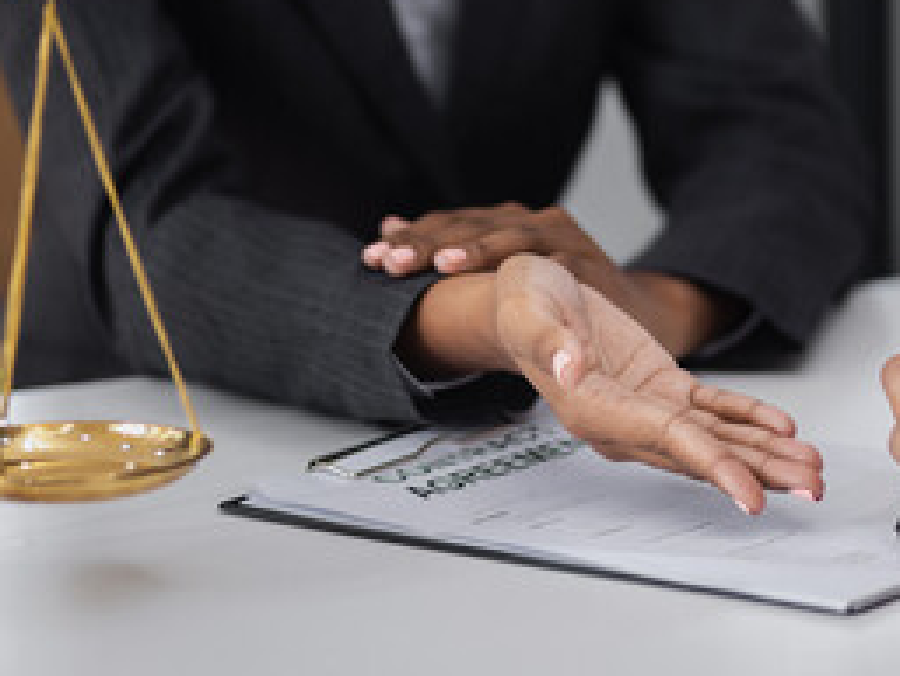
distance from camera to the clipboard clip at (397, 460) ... 1110 mm
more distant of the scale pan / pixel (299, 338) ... Pixel (299, 338)
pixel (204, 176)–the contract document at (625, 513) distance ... 353 mm
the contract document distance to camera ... 1041 mm
